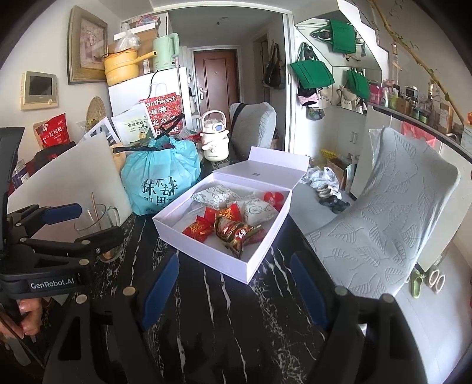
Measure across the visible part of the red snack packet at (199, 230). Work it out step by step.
True size ≈ 4.2 cm
Edges: (191, 223), (207, 237)
Size in pixels = sqrt((207 - 191)^2 + (237 - 223)^2) = 21 px
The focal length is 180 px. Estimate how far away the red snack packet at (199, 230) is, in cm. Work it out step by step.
Depth = focal length * true size / size in pixels = 180 * 4.2 / 21 = 36.0 cm
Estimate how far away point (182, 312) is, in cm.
24.8
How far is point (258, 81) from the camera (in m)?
2.687
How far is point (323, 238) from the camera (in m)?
0.695
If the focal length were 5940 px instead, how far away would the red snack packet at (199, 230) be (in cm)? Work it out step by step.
Depth = focal length * true size / size in pixels = 5940 * 4.2 / 21 = 1188.0 cm
